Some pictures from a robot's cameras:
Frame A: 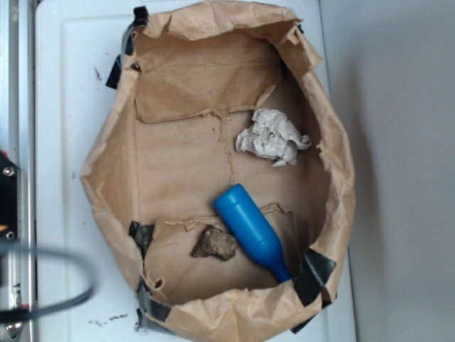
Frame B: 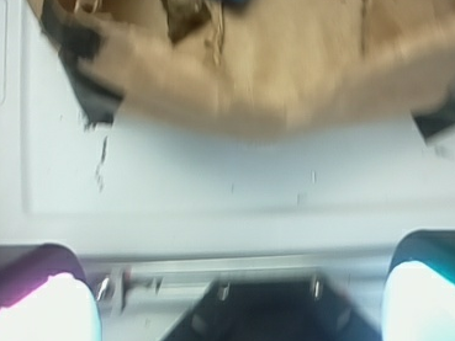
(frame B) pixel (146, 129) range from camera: 32 cm.
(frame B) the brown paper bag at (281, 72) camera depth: 28 cm.
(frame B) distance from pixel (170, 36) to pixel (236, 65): 5 cm.
